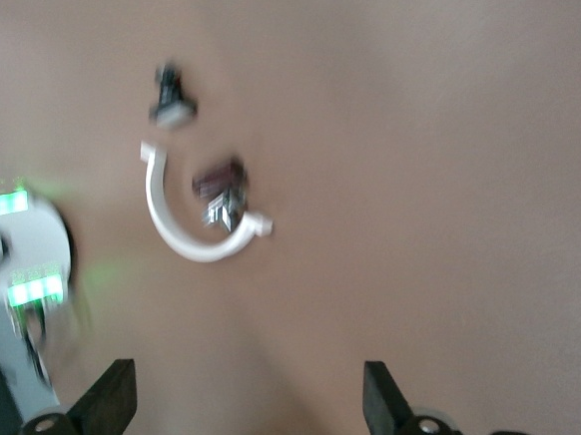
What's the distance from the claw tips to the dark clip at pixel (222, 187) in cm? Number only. 30.1
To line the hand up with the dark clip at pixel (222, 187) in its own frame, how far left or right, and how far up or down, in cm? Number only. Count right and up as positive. (-4.8, 9.3)
